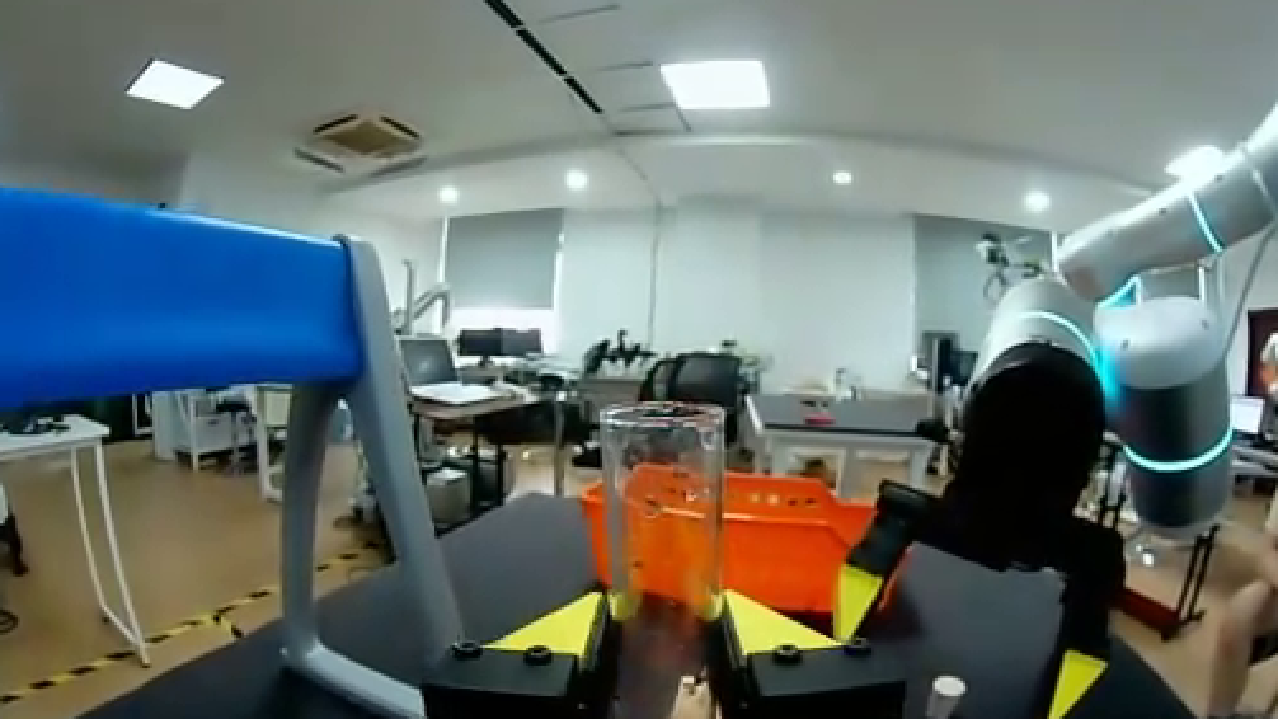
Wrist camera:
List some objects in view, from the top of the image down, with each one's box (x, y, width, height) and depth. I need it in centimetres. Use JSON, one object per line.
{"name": "computer monitor", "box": [457, 328, 49, 30], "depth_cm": 567.1}
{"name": "computer monitor", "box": [501, 328, 43, 30], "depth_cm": 558.2}
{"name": "computer monitor", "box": [399, 338, 61, 51], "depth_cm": 217.4}
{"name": "laptop", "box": [399, 338, 104, 69], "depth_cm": 220.1}
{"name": "black office chair", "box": [661, 351, 83, 96], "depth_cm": 344.7}
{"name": "white desk", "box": [409, 386, 155, 109], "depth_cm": 224.4}
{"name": "white desk", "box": [744, 394, 194, 104], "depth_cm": 175.3}
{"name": "orange plastic basket", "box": [579, 473, 295, 142], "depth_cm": 42.2}

